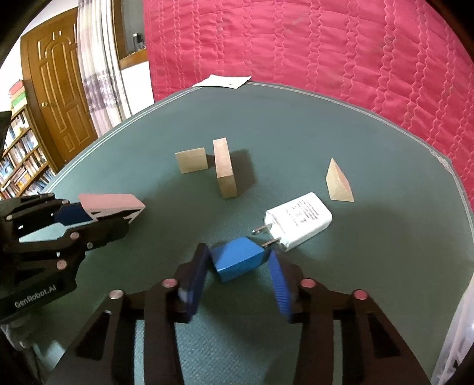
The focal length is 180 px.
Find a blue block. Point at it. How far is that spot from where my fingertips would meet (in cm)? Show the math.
Where the fingertips would meet: pixel (238, 251), depth ≈ 12.9 cm
Blue block: pixel (237, 257), depth ≈ 10.7 cm
Forward = object depth - fingertip depth = 10.7 - 12.9 = -2.2 cm
Right of the fingertips ≈ -0.1 cm
Down from the fingertips ≈ -0.3 cm
Total distance = sqrt(forward^2 + right^2 + down^2) = sqrt((-2.2)^2 + (-0.1)^2 + (-0.3)^2) = 2.2 cm
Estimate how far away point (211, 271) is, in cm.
12.2
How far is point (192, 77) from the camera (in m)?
0.563
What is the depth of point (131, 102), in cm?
143.1
